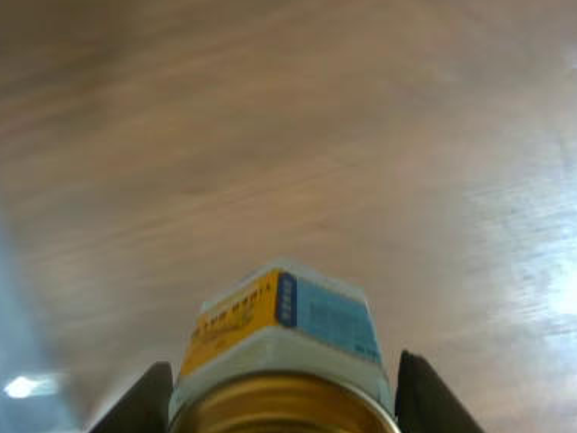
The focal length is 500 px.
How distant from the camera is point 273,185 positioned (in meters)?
0.253

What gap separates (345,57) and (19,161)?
0.584ft

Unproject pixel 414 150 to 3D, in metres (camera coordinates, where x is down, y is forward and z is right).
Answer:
(-0.032, 0.242, 0.060)

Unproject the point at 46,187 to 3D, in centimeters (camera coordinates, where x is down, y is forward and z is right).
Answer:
(-1.6, 26.2, -13.1)

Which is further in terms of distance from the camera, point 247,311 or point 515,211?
point 515,211

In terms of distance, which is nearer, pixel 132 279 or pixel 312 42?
pixel 312 42

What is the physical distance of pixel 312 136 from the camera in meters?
0.243

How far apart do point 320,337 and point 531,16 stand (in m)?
0.199

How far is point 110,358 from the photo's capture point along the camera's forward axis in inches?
11.79

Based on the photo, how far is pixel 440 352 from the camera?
282 millimetres

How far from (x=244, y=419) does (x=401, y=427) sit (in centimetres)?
2.3

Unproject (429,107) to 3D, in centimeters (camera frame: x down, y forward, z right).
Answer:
(-5.1, 23.5, 6.6)

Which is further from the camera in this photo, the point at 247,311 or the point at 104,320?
the point at 104,320

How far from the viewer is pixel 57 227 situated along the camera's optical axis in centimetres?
27.0

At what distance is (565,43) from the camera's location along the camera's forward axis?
0.727ft

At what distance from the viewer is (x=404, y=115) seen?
237 mm

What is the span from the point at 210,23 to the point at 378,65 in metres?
0.080

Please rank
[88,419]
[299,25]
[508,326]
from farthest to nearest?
[88,419] → [508,326] → [299,25]

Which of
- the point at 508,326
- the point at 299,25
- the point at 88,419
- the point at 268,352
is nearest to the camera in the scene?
the point at 268,352

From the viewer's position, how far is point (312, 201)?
0.255 meters

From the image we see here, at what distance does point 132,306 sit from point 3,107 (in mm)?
128

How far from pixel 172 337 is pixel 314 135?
0.145 metres

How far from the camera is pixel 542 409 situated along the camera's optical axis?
0.955 feet
